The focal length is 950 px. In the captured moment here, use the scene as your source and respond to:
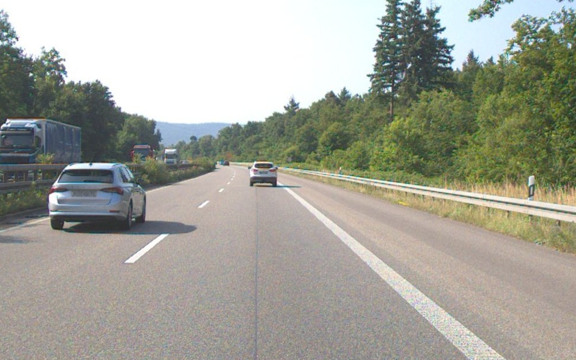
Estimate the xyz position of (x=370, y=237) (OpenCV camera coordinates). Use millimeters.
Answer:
(1767, 1172, 20288)

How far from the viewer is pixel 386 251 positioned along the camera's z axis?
681 inches

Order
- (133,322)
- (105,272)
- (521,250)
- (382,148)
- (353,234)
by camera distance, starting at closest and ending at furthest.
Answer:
(133,322)
(105,272)
(521,250)
(353,234)
(382,148)

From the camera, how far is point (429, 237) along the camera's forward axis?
20.3m

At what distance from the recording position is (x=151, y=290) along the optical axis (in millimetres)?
11541

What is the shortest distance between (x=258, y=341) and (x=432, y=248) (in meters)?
9.91

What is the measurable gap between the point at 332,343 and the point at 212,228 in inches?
565

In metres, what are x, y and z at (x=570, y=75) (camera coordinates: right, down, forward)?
(10.28, -3.64, 34.45)

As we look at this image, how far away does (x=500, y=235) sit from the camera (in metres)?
21.4

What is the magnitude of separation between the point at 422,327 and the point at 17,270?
262 inches

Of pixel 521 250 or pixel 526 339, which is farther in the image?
pixel 521 250

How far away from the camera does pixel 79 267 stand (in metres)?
14.0

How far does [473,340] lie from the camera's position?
8.53m

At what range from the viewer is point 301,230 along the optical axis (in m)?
22.6

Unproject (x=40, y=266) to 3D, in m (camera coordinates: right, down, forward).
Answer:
(-3.68, 1.22, 14.05)

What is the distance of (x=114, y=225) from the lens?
19.3 metres

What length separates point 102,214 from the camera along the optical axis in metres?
18.9

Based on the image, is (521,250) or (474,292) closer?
(474,292)

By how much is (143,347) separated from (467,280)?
624cm

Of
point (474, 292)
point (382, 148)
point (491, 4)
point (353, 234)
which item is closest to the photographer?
point (474, 292)

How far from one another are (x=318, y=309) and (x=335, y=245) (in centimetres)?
830

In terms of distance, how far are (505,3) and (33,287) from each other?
27.5 m

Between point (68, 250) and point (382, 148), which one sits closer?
point (68, 250)
